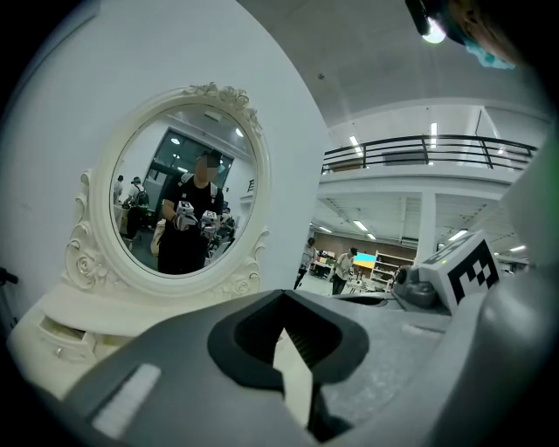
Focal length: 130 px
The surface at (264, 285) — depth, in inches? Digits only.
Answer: 22.3
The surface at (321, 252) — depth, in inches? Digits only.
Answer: 198.6
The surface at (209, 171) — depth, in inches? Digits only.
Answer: 14.8
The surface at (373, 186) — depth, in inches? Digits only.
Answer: 80.3
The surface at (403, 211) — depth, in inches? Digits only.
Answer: 101.3
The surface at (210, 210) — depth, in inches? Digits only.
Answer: 15.5
